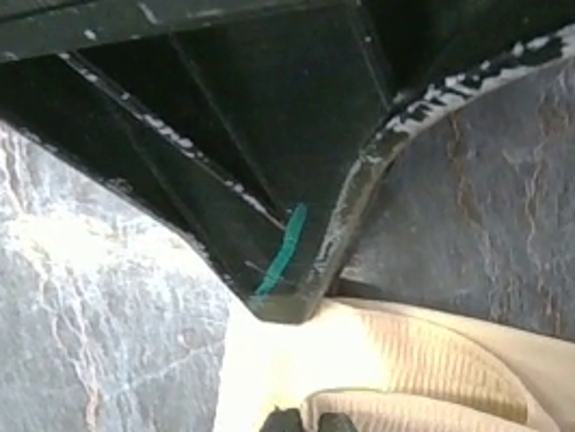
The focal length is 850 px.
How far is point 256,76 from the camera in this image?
0.113 m

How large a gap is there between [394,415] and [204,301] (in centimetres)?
4.9

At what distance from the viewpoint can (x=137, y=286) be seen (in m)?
0.185

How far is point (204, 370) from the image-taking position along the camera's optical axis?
18.4 centimetres

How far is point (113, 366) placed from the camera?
0.189 meters

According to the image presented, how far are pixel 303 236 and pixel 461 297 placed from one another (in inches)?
1.98

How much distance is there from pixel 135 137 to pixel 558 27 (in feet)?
0.260

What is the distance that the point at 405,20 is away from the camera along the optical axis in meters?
0.089

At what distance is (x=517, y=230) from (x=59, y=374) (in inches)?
4.18

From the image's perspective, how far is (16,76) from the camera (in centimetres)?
12.3

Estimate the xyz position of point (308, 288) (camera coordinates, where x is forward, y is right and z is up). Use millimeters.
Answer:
(144, 4, -13)

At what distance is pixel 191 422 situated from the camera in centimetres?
18.7

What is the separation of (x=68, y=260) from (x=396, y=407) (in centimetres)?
8.0

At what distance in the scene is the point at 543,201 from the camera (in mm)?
163

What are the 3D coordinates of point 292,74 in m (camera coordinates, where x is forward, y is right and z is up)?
(0.108, 0.001, 0.017)

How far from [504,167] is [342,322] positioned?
4.4 centimetres

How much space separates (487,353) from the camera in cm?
16.4

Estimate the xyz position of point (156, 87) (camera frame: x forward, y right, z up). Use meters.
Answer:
(0.118, -0.018, 0.017)
